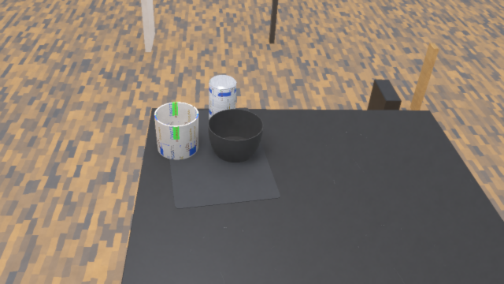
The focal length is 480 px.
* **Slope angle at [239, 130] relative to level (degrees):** 72°
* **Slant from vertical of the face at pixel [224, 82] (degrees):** 90°
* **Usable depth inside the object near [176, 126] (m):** 0.090 m
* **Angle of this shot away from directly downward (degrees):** 53°
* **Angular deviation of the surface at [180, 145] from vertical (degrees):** 1°
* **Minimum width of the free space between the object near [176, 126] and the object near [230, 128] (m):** 0.022 m
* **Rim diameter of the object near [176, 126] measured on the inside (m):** 0.094 m
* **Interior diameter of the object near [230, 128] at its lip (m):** 0.124 m
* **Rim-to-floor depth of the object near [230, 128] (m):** 0.071 m
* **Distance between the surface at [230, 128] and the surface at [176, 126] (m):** 0.169 m
